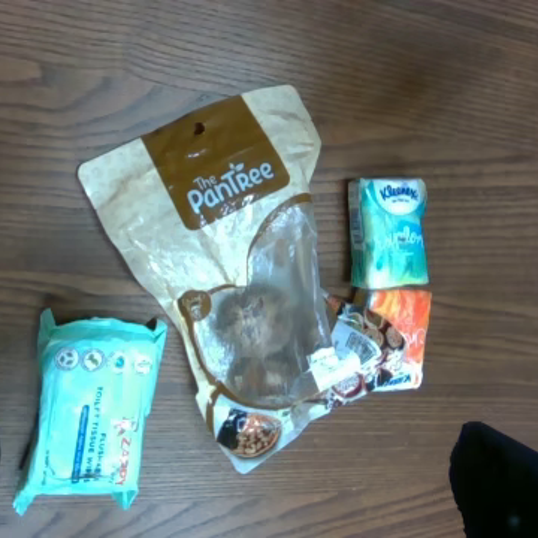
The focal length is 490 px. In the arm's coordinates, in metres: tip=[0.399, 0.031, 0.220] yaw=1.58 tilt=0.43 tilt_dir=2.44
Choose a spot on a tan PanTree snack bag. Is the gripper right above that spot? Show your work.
Tan PanTree snack bag: at (196, 192)
Spot straight below the gripper: (117, 276)
Error right in the picture ≈ 0.044 m
Error up in the picture ≈ 0.053 m
Picture right, in the arm's axes = (cos(yaw), sin(yaw)) = (cos(1.58), sin(1.58)) = (-0.009, 1.000)
Picture up, in the arm's axes = (-sin(yaw), cos(yaw)) = (-1.000, -0.009)
Move = error right × picture right + error up × picture up = 0.044 × (-0.009, 1.000) + 0.053 × (-1.000, -0.009) = (-0.053, 0.044) m
Target = tip + move = (0.399, 0.031) + (-0.053, 0.044) = (0.346, 0.075) m
Length of the move = √((-0.053)² + 0.044²) = 0.069 m
Lined up (within 0.02 m)? 0.069 ≥ 0.02, so no
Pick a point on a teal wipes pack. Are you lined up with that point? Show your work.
Teal wipes pack: at (100, 353)
Spot straight below the gripper: (117, 276)
Error right in the picture ≈ -0.012 m
Error up in the picture ≈ -0.044 m
Picture right, in the arm's axes = (cos(yaw), sin(yaw)) = (cos(1.58), sin(1.58)) = (-0.009, 1.000)
Picture up, in the arm's axes = (-sin(yaw), cos(yaw)) = (-1.000, -0.009)
Move = error right × picture right + error up × picture up = -0.012 × (-0.009, 1.000) + (-0.044) × (-1.000, -0.009) = (0.044, -0.012) m
Target = tip + move = (0.399, 0.031) + (0.044, -0.012) = (0.443, 0.019) m
Length of the move = √(0.044² + (-0.012)²) = 0.046 m
Lined up (within 0.02 m)? 0.046 ≥ 0.02, so no
